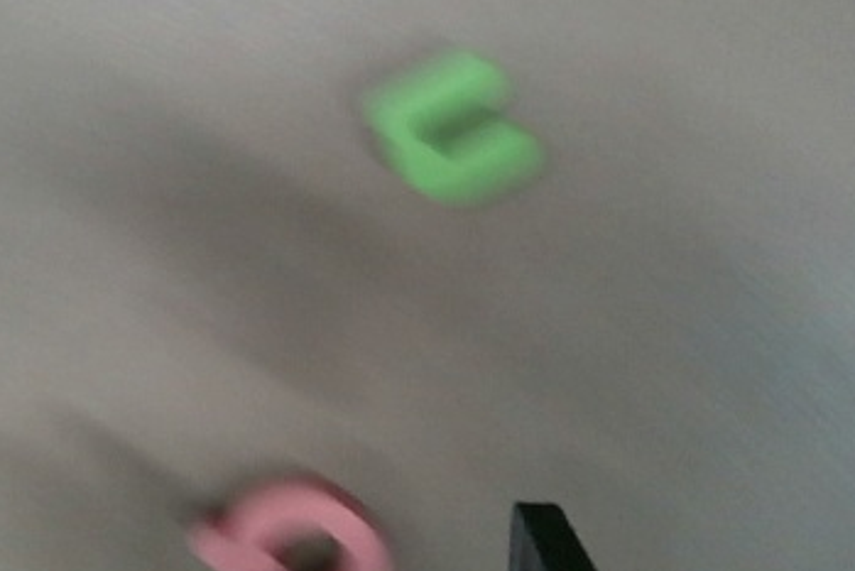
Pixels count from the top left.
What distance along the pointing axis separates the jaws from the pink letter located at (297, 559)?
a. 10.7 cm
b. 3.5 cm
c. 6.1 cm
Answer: b
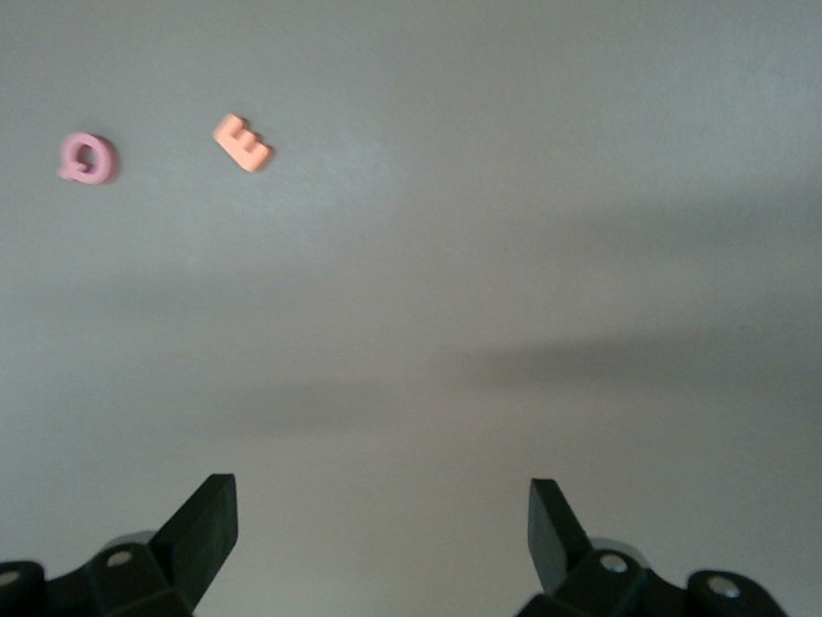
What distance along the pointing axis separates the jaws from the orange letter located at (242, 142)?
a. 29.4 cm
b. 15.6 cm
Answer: b
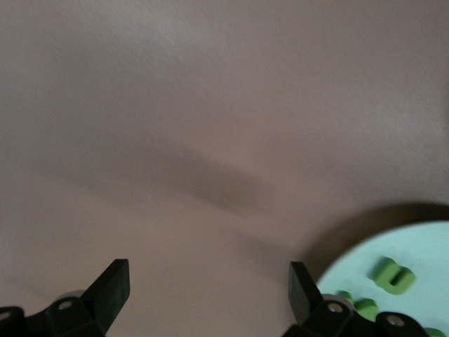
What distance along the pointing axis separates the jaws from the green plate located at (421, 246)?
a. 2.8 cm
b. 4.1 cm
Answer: b
